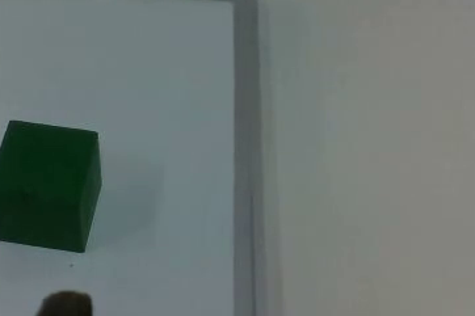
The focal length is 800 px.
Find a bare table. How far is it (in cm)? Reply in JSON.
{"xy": [403, 123], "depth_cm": 48.8}
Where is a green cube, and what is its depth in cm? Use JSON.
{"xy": [45, 185], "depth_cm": 39.8}
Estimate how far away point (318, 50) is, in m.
0.534
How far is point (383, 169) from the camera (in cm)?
46.5
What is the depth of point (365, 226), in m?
0.439
